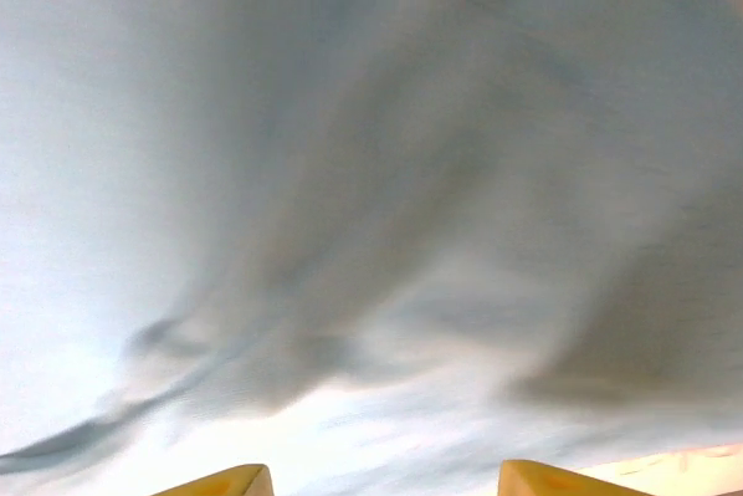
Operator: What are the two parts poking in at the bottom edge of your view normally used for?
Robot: They are gripper fingers, used for grasping and holding objects.
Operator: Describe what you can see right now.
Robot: A pale grey, wrinkled surface that looks like fabric fills almost the whole view, with soft shadows and a very bright patch near the bottom. Two yellow-orange fingertips show at the bottom edge, and a small strip of a peach-coloured surface is visible in the bottom right corner.
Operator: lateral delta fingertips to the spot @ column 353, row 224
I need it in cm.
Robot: left 0.6
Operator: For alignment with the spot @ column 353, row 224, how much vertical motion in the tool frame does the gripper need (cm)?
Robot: up 4.6
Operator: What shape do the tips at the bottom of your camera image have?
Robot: Blunt and angular, with slanted edges
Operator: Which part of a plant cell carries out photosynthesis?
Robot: The chloroplast
